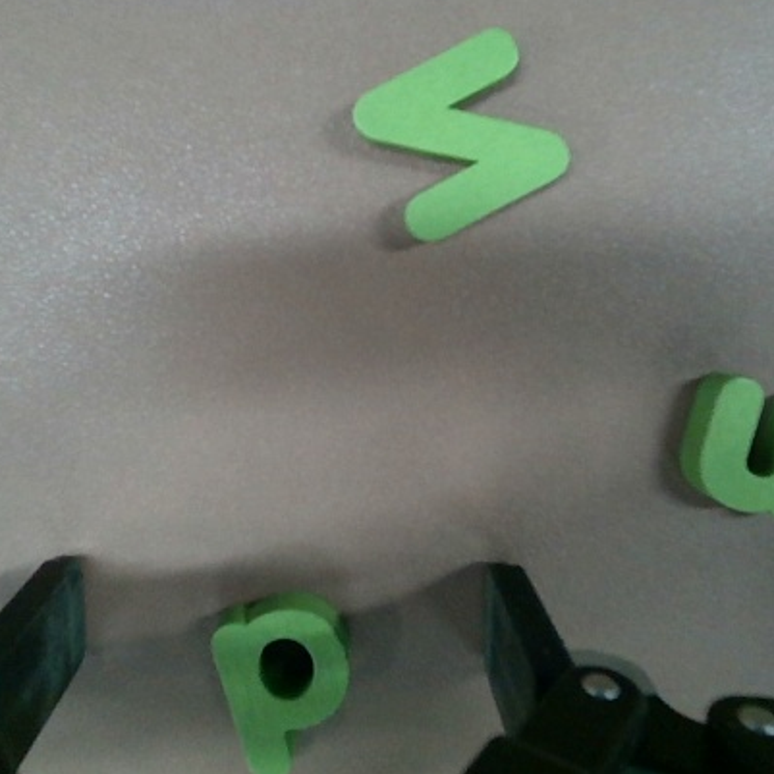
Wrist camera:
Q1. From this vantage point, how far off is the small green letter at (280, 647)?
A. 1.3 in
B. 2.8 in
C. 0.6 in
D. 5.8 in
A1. D. 5.8 in

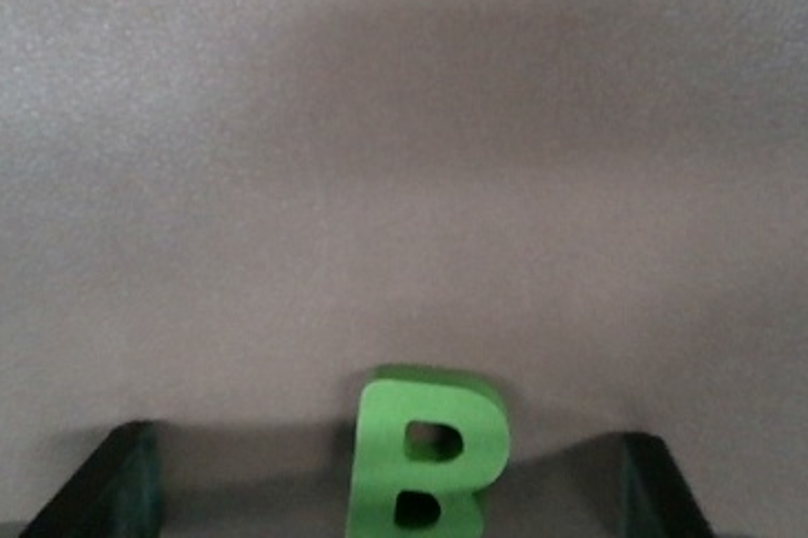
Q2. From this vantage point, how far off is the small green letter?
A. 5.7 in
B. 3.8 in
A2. A. 5.7 in

